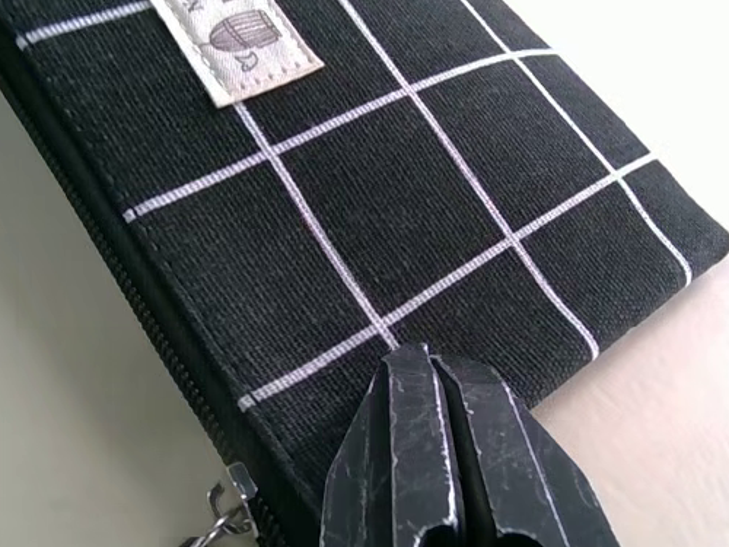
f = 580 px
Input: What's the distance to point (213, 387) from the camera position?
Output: about 3.7 in
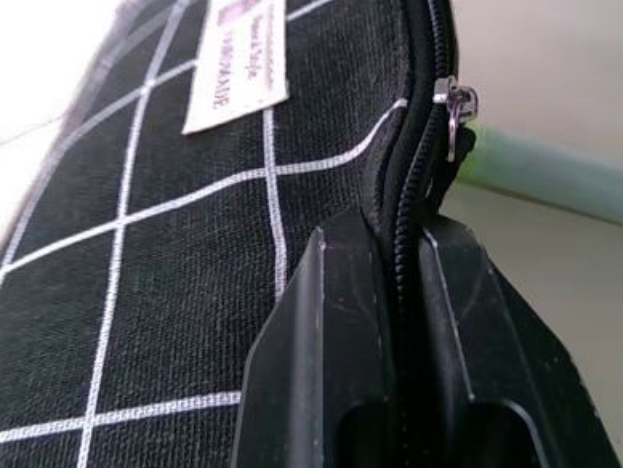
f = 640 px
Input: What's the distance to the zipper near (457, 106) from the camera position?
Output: about 4.0 in
